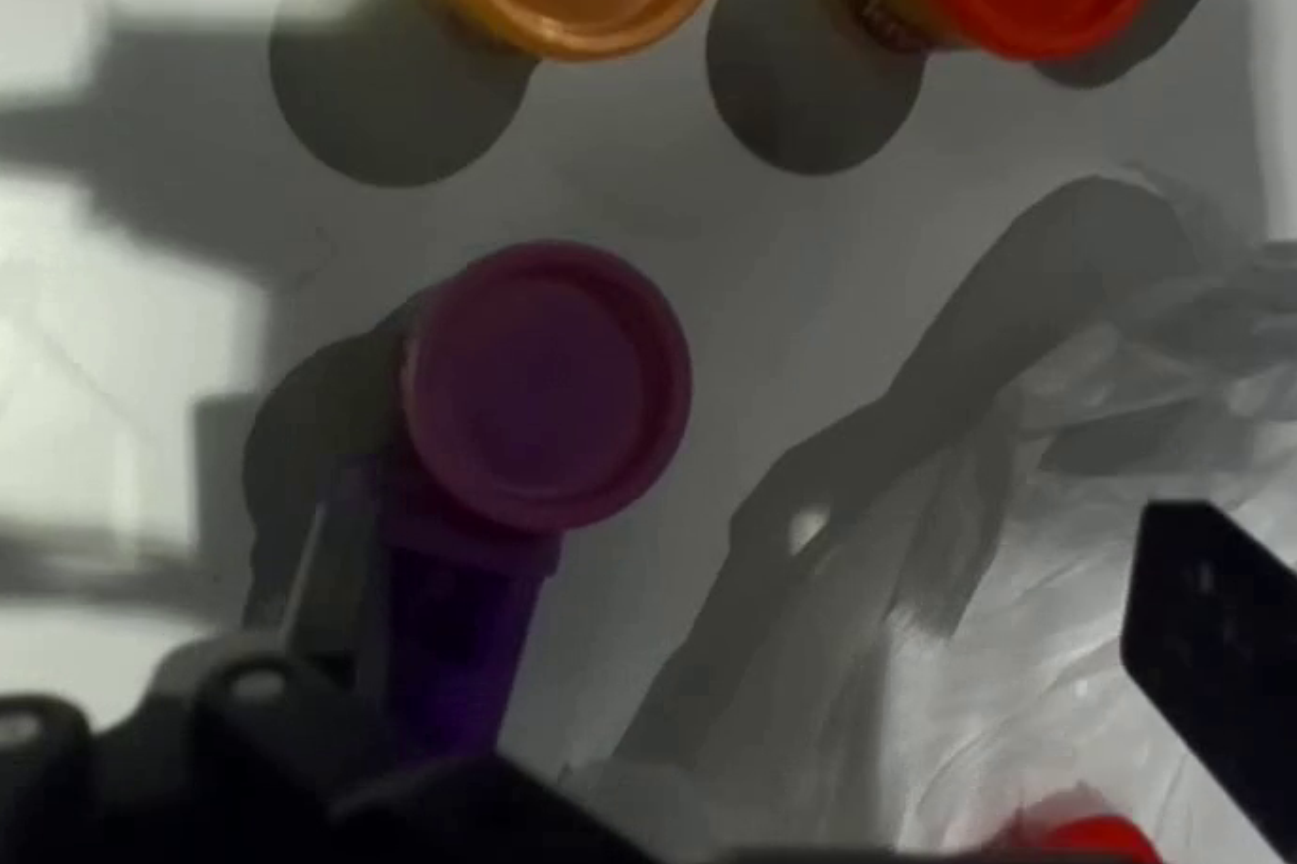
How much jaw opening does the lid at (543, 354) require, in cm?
5.0cm

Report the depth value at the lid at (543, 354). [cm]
23.9cm

